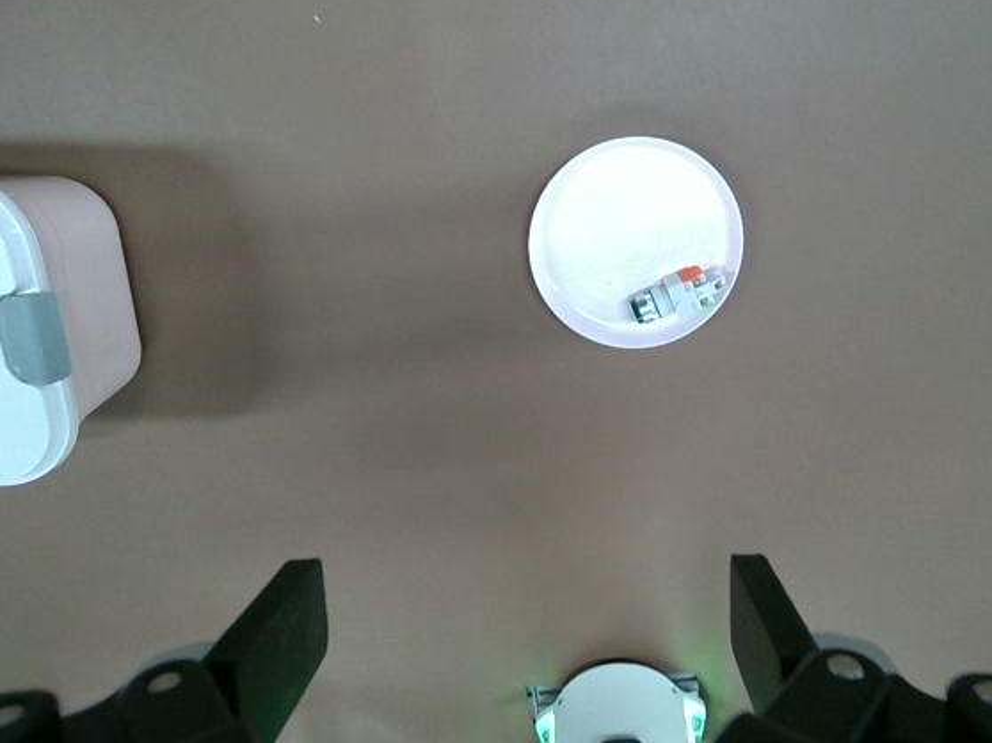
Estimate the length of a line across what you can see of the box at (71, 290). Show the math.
Real span ≈ 22.0 cm
Edges: (71, 180), (71, 452)
Span in pixels = 452 - 180 = 272 px
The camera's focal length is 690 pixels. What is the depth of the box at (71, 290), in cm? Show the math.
Distance = focal length × real span / span in pixels = 690 × 22.0 / 272 = 55.8 cm
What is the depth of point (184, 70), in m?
0.566
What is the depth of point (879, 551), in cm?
70.4
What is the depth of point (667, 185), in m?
0.591
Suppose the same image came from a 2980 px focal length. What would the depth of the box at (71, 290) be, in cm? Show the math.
Distance = focal length × real span / span in pixels = 2980 × 22.0 / 272 = 241.0 cm
